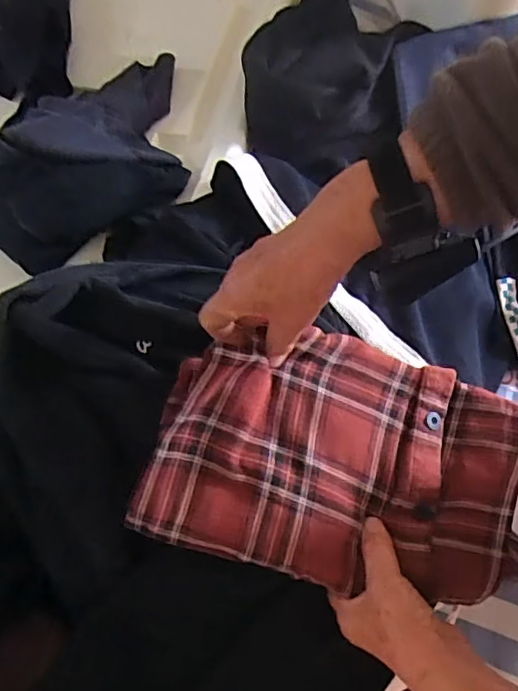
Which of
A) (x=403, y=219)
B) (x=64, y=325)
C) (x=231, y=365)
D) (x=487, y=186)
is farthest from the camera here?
(x=64, y=325)

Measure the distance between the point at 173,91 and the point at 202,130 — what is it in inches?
3.24

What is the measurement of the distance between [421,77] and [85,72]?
0.434 m

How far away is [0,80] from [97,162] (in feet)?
0.796

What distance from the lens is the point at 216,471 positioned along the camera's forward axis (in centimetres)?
42.1

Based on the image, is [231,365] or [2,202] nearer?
[231,365]

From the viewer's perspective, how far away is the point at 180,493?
1.366ft

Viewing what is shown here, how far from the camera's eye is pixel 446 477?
0.422 metres

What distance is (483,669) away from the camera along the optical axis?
0.318 metres

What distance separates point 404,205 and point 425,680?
29.7 centimetres

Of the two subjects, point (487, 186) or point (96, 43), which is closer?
point (487, 186)

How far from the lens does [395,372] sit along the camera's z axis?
1.521 ft

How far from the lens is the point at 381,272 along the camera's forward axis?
376 millimetres

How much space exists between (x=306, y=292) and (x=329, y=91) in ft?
1.321

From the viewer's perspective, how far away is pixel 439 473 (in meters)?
0.427

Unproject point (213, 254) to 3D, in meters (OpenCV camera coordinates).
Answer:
(-0.044, -0.088, 0.584)

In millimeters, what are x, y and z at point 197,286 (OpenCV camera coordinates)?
(-55, -52, 538)

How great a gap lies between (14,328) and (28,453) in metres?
0.105

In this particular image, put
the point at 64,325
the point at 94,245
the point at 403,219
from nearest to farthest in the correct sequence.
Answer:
the point at 403,219, the point at 64,325, the point at 94,245

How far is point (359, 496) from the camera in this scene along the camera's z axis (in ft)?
1.404

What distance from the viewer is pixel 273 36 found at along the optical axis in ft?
2.250

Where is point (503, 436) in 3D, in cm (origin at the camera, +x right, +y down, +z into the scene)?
(19.9, 7.4, 43.0)
